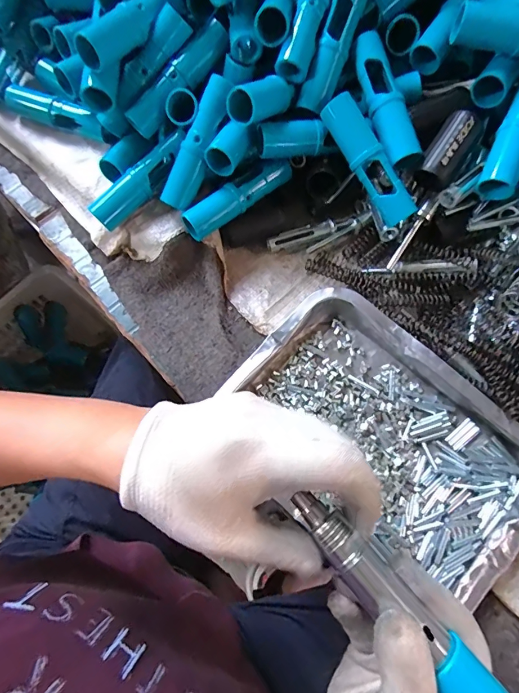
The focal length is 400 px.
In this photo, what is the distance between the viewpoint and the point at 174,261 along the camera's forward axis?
0.414 m

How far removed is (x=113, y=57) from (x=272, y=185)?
178 millimetres

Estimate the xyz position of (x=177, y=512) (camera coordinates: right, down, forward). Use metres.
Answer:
(-0.041, 0.083, 0.201)

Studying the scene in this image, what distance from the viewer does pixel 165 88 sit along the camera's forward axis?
1.223ft

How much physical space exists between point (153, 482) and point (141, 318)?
9.41 inches

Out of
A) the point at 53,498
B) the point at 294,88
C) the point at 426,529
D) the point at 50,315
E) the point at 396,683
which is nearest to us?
the point at 396,683

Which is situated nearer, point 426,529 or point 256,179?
point 426,529

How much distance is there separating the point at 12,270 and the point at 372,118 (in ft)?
2.597

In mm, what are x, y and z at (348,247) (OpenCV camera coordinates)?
(94, -105, 429)

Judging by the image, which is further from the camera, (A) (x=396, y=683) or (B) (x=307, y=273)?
(B) (x=307, y=273)

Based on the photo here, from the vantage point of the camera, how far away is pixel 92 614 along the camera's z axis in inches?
9.99

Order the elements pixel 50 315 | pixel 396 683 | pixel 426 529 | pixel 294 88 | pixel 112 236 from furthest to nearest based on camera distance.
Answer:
pixel 50 315, pixel 112 236, pixel 294 88, pixel 426 529, pixel 396 683

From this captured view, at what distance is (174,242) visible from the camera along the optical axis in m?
0.407

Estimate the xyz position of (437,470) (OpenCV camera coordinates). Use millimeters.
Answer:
(153, 107, 346)

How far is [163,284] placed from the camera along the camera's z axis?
419 mm

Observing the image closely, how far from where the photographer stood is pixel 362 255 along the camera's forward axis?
0.422 metres

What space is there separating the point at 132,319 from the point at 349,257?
0.236 m

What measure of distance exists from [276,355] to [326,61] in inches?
10.48

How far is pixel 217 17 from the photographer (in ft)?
1.229

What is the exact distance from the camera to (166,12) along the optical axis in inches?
13.84

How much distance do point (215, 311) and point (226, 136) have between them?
0.163 meters

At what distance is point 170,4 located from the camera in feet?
1.203
